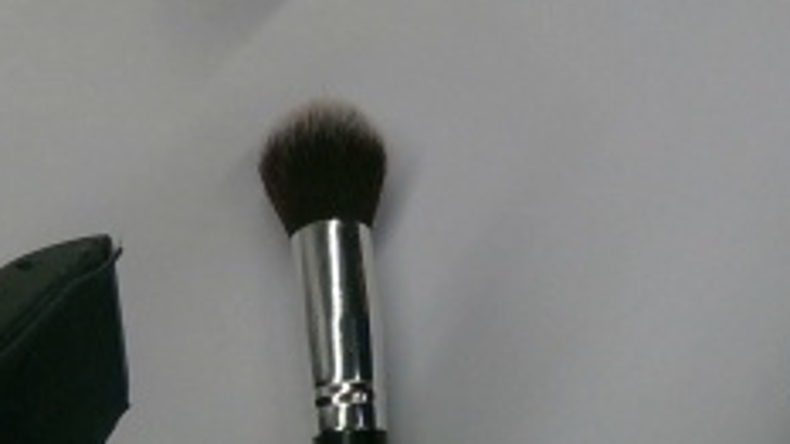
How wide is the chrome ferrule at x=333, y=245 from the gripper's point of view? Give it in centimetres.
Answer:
around 1.7 centimetres
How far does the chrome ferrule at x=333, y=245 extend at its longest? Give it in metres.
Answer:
around 0.050 metres
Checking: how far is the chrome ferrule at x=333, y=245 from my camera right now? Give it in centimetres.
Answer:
around 17.9 centimetres
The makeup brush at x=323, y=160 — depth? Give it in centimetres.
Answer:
around 18.5 centimetres
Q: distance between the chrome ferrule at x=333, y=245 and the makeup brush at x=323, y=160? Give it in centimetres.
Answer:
around 2.2 centimetres
